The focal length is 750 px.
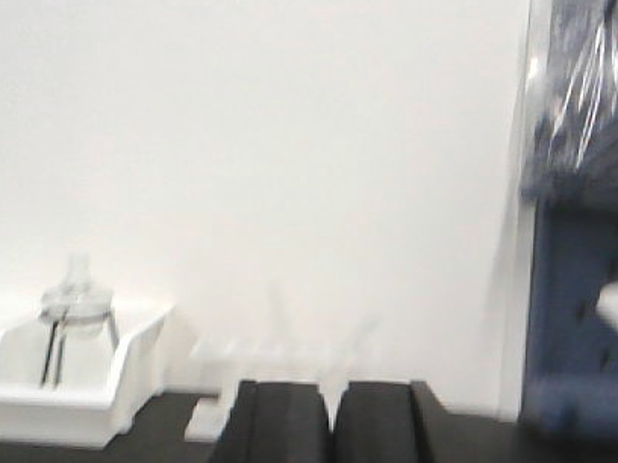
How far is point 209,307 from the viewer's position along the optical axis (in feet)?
3.31

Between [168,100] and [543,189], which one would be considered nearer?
[543,189]

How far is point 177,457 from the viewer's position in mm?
798

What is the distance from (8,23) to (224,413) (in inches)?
22.48

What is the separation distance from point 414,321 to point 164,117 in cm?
42.2

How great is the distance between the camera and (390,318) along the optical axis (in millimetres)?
988

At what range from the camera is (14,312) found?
101.2 cm

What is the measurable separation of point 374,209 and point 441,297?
145 mm

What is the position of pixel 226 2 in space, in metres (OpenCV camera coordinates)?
(-0.104, -0.291, 0.957)

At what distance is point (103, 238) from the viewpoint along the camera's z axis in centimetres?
101.1

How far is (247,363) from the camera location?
0.86 metres

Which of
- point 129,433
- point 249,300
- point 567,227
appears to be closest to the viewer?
point 129,433

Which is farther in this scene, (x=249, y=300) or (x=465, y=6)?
(x=249, y=300)

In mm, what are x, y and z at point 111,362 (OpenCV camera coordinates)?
(-234, 156, 902)

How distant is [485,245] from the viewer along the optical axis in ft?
3.17

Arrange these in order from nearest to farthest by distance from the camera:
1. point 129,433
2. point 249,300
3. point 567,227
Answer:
1. point 129,433
2. point 567,227
3. point 249,300

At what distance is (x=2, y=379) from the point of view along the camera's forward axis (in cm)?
84.4

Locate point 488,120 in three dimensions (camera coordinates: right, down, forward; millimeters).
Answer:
(227, -141, 945)

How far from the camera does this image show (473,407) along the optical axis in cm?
99.0

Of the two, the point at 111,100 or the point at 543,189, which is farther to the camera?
the point at 111,100

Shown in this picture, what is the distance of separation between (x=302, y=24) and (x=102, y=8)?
0.26m

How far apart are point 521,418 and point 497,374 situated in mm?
63

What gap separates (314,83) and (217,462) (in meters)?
0.89
